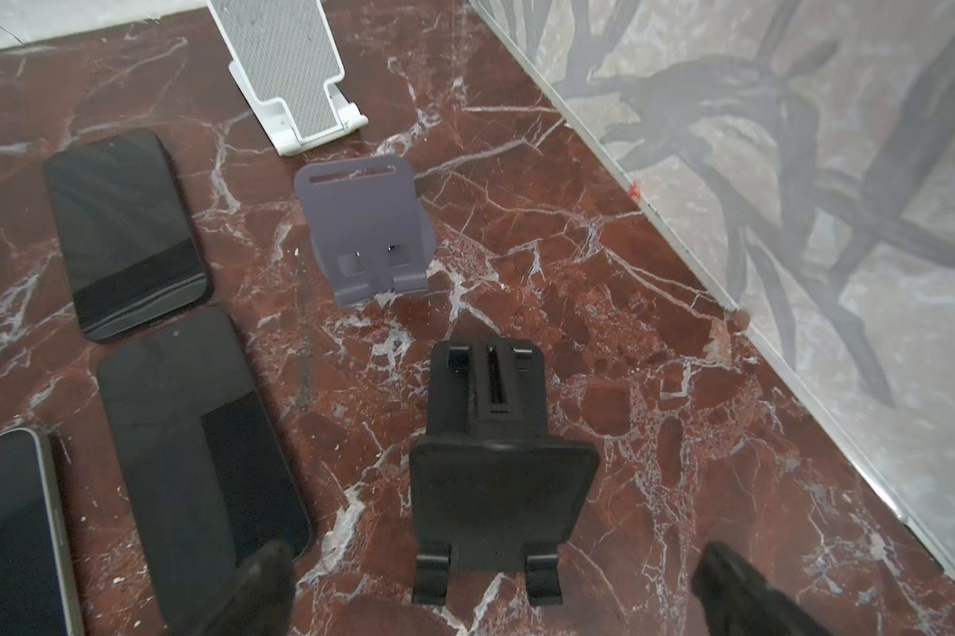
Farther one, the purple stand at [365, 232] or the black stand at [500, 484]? the purple stand
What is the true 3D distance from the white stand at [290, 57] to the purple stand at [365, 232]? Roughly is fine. 15 centimetres
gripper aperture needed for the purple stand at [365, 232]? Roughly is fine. 6 centimetres
